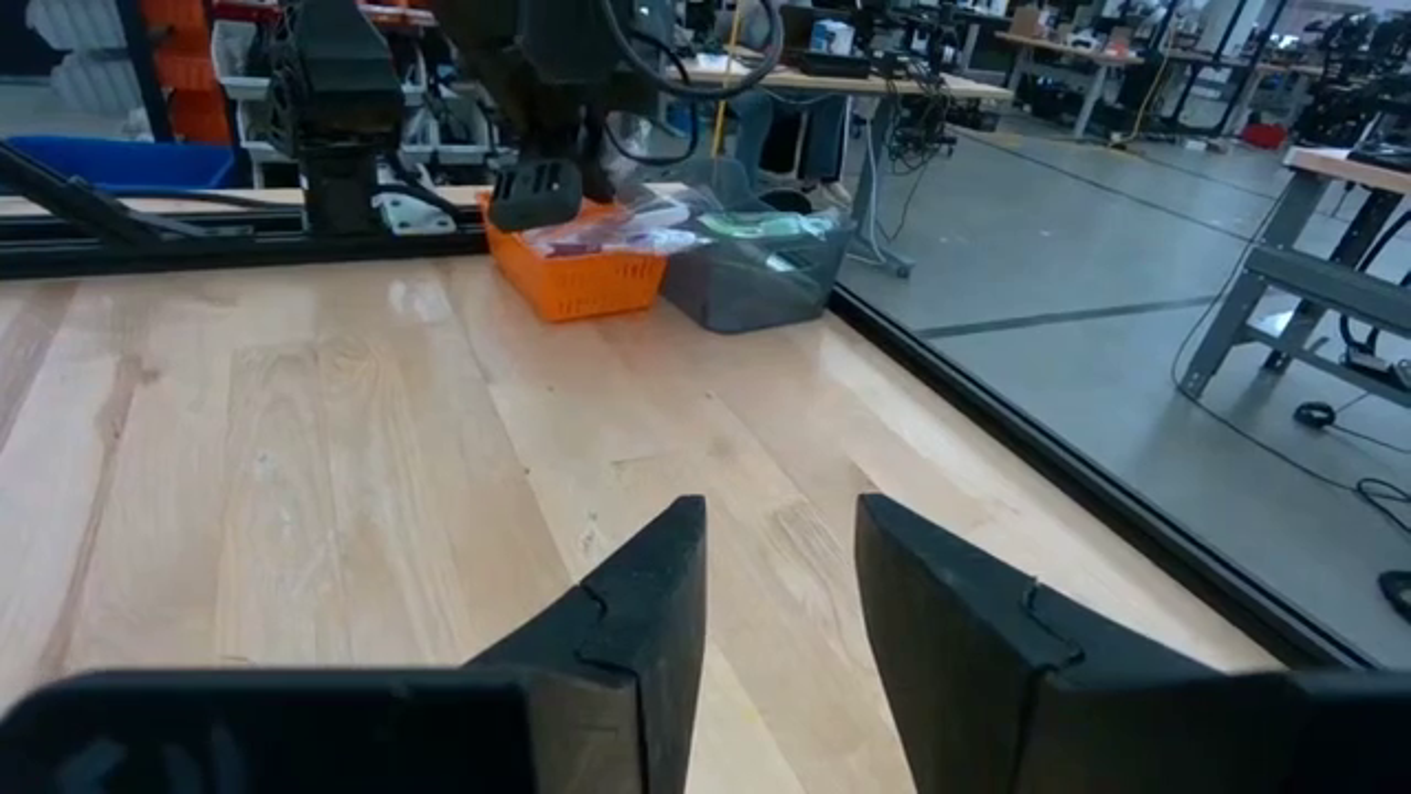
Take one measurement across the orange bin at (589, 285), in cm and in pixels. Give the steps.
Physical size: about 13.1 cm
Edge pixels: (498, 264), (653, 299)
Size in pixels = sqrt((653 - 498)^2 + (299 - 264)^2) = 159 px
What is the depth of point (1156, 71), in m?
5.109
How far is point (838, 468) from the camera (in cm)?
42.7
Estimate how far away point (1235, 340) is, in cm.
239.6
